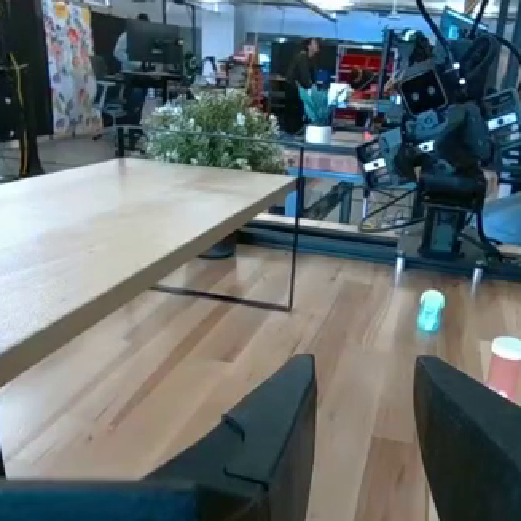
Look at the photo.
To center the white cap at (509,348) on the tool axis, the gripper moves 13.0 cm to the right and 12.3 cm down.
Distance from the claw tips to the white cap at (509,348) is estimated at 32.0 cm.
